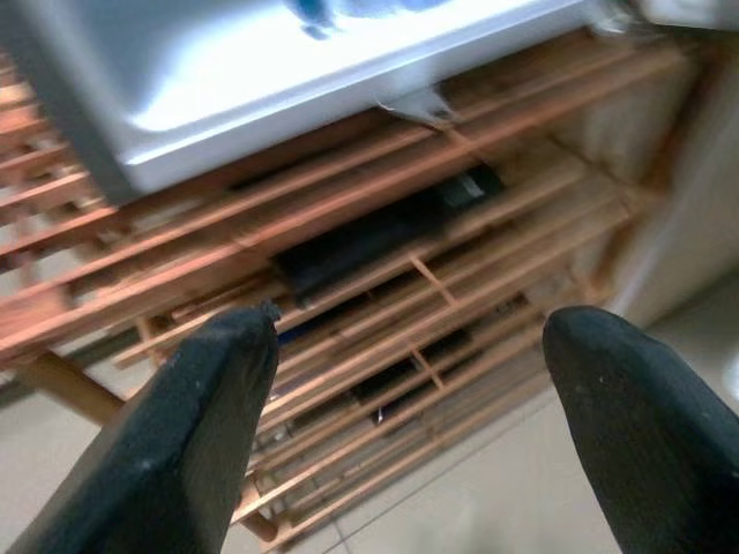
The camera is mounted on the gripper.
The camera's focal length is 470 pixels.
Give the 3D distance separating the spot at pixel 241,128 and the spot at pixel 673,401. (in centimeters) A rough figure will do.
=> 24 cm.
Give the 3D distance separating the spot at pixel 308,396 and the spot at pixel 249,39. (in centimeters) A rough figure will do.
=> 27 cm.
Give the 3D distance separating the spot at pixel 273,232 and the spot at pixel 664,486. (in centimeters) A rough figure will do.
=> 21 cm.
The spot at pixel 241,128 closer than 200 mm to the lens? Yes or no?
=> No.
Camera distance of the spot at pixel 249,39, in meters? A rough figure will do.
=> 0.27 m.
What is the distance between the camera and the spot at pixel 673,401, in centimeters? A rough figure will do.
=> 6 cm.
